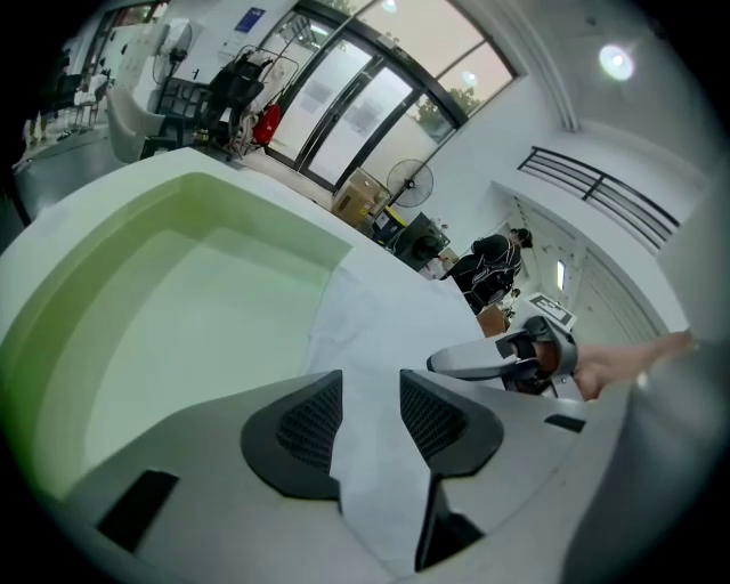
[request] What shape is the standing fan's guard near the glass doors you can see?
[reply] Round
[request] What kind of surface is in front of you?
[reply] A white tabletop
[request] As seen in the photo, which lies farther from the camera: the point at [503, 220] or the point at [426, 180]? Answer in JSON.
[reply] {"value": "point at [503, 220]"}
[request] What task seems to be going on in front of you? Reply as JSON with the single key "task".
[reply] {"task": "handling a white, sheet-like item beside a pale green container with two grippers"}
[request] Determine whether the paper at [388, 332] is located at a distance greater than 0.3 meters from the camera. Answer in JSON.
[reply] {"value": false}
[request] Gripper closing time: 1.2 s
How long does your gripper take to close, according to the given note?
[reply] 1.2 s
